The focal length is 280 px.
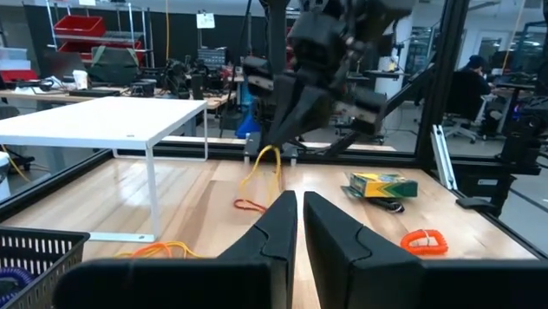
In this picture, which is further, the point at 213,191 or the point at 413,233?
the point at 213,191

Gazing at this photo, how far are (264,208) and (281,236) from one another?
39.0cm

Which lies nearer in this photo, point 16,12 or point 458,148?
point 458,148

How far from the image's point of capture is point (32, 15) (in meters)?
3.549

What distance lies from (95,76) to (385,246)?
3.336 meters

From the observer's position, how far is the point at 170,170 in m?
0.588

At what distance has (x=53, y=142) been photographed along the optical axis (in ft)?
1.022

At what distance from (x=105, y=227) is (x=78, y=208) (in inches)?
3.29

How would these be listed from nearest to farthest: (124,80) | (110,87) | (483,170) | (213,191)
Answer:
(213,191) → (483,170) → (110,87) → (124,80)

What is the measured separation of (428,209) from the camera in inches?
18.69

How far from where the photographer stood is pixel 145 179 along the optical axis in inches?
21.28

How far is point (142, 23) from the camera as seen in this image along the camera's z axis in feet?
12.563

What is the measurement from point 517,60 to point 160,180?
4.855 metres

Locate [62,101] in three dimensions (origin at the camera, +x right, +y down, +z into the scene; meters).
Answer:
(-1.428, -0.355, 1.888)

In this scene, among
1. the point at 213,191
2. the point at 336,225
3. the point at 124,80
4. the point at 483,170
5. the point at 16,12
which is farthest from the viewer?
the point at 16,12

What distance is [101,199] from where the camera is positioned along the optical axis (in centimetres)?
45.9

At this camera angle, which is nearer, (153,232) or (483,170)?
(153,232)

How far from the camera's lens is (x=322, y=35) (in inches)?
11.46

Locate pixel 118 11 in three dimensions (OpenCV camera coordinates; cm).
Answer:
(-211.2, -193.7, 379.8)

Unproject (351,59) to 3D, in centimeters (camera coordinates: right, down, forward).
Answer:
(9.0, -11.0, 32.5)

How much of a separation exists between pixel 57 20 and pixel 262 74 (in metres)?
4.669

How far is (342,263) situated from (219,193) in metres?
0.451

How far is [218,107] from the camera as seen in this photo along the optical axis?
2082mm
